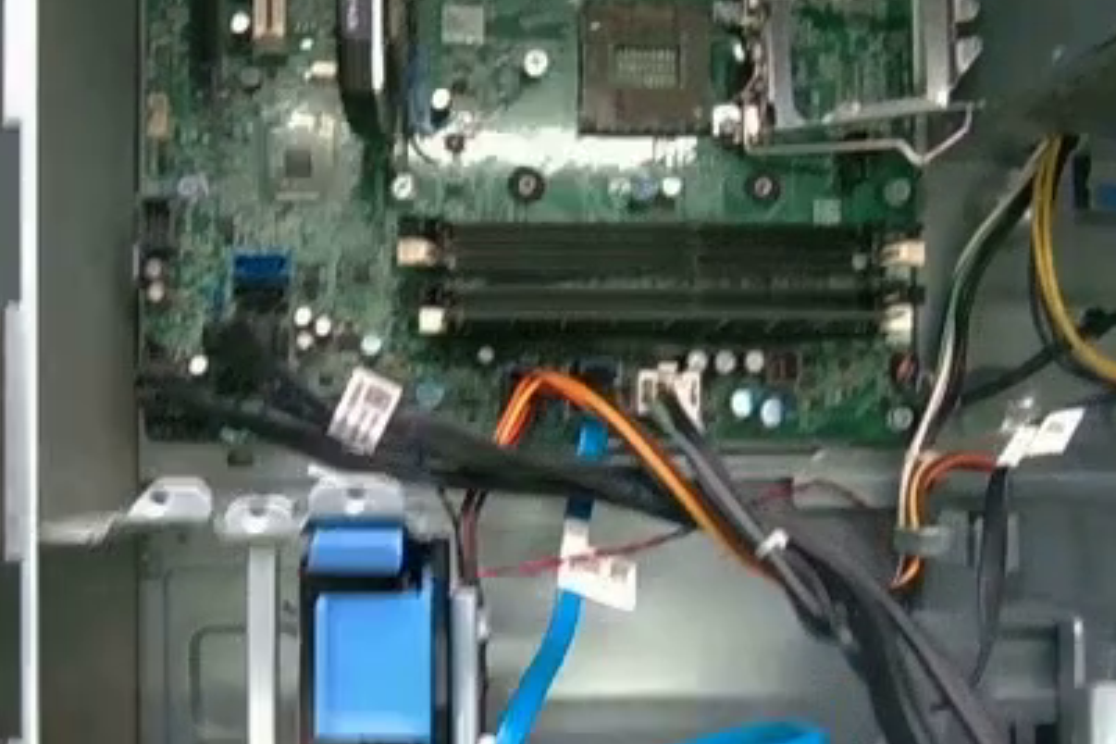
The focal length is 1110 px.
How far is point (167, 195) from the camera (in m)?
0.346
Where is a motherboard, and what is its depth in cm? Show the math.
Pixel: (539, 70)
Endpoints: (145, 102), (933, 114)
Size in the image = √((933 - 145)² + (114 - 102)²) = 788 px
Real size ≈ 24.2 cm
Distance from the camera = focal length × real size / size in the image = 1110 × 24.2 / 788 = 34.1 cm
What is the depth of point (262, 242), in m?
0.348
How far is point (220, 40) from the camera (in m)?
0.344
